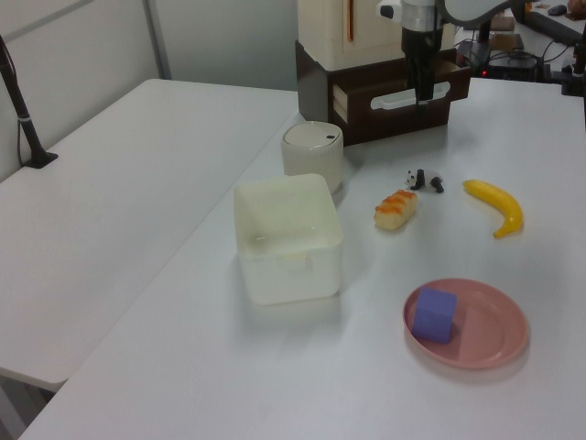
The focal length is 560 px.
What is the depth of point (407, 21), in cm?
99.7
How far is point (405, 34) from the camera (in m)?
1.029
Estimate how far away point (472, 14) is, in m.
0.853
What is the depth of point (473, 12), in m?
0.850
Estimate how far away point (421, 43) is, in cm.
102.0
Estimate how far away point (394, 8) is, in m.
1.013
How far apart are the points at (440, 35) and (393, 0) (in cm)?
10.8
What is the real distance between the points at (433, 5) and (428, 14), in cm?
1.6
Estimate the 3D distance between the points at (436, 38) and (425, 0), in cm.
8.5
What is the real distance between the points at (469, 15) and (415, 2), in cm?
13.9
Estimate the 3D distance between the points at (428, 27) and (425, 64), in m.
0.078
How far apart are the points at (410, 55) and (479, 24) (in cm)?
18.3
